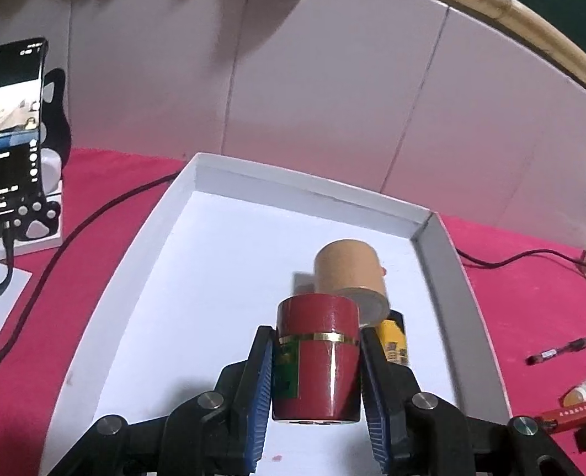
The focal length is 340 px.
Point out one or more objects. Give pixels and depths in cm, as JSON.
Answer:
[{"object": "red cylindrical tin", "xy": [315, 359], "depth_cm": 9.6}, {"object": "stand", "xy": [58, 118], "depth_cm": 24.5}, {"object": "brown cardboard tube", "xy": [349, 273], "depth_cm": 21.7}, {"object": "white wall panel", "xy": [374, 89], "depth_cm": 32.5}, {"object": "white tray", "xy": [230, 249], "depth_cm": 27.9}]

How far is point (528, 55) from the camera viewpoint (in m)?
0.28

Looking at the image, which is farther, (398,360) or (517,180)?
(517,180)

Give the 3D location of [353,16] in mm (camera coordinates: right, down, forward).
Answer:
(55, -219, 278)

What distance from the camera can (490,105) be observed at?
32.8cm

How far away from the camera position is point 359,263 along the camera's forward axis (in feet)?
0.74

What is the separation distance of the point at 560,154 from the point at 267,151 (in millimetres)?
407

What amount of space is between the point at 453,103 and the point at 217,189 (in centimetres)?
27.4

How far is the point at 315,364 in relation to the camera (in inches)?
3.75

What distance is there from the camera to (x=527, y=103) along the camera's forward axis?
32.2 cm

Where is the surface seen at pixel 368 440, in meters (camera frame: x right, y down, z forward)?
(0.044, 0.122, 0.174)

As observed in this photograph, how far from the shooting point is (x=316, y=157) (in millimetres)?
375

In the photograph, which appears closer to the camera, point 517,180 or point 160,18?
point 160,18

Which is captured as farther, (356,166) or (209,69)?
(356,166)

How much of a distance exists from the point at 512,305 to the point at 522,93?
0.26 meters

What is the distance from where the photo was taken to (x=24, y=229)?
0.679 feet

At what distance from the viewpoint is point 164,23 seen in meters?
0.27

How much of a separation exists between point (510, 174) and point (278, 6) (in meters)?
0.35
